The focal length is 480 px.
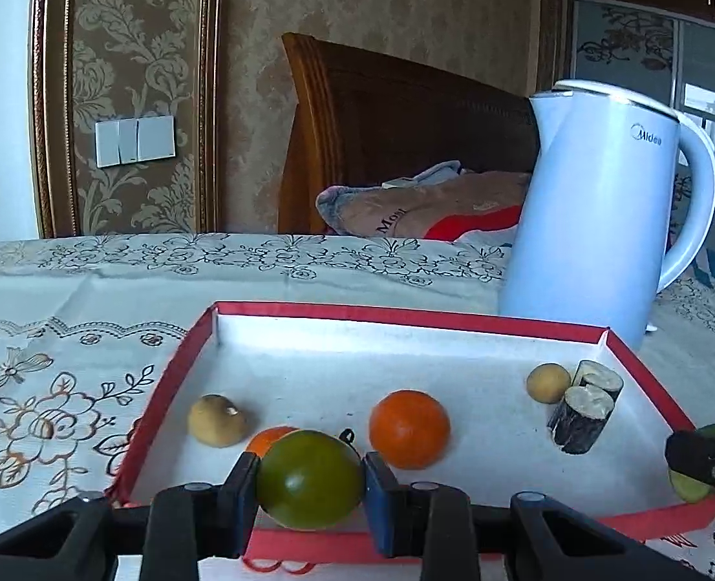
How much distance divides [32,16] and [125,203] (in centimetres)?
44.3

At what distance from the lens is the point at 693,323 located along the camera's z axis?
1.690ft

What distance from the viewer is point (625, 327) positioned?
388 millimetres

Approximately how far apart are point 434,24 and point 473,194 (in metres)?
0.764

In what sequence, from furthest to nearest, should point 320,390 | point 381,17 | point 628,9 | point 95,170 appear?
point 628,9, point 381,17, point 95,170, point 320,390

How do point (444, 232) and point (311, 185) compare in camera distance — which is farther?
point (311, 185)

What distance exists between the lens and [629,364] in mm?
335

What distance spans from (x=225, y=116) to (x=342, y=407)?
981 millimetres

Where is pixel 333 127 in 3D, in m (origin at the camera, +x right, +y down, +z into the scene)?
(-0.055, -0.426, 1.214)

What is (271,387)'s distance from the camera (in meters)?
0.307

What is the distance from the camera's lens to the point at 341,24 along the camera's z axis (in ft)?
4.222

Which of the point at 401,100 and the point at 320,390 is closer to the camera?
the point at 320,390

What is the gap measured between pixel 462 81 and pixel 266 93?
973mm

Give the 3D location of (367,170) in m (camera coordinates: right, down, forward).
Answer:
(0.031, -0.334, 1.327)

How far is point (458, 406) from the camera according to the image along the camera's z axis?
0.307m

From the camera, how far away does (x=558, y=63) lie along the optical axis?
2790 mm

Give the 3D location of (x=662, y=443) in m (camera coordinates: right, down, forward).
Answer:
(0.215, 0.097, 0.275)

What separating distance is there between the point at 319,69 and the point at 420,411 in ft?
3.710

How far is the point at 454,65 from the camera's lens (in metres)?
1.830

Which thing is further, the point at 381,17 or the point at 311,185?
the point at 381,17

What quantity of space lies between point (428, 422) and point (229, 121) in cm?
104.1

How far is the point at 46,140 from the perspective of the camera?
0.718 meters

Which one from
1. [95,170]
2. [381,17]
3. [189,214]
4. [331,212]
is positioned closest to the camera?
[95,170]
